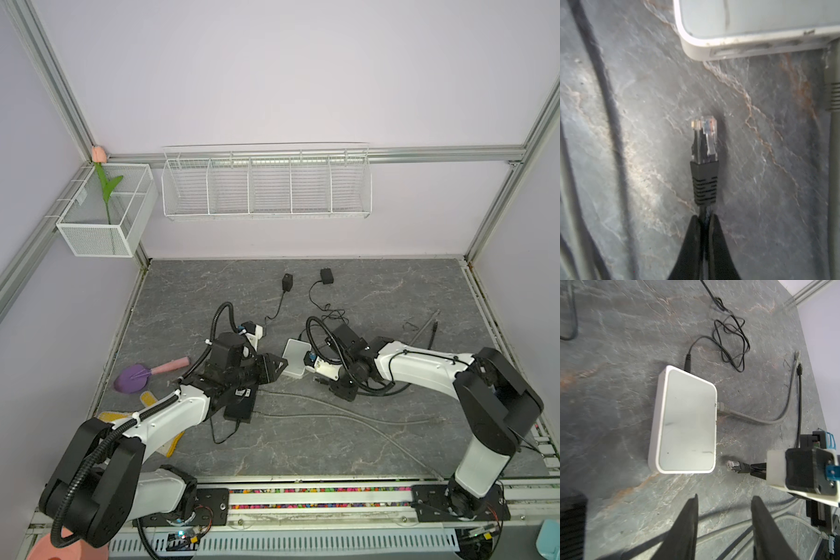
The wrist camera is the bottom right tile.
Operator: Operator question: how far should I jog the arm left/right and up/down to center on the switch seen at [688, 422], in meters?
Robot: left by 0.034 and up by 0.006
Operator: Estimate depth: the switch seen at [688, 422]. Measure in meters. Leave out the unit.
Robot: 0.172
